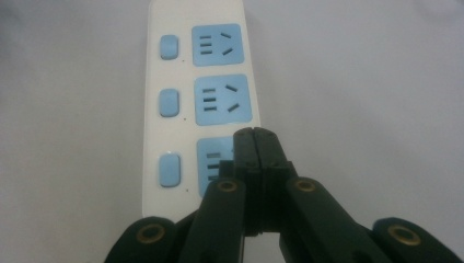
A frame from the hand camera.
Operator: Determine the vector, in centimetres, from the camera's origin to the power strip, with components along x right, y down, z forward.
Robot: (-1.9, -1.9, 15.0)
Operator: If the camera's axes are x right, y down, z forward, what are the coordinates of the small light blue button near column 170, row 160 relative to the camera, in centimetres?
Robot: (-3.5, 1.7, 13.5)
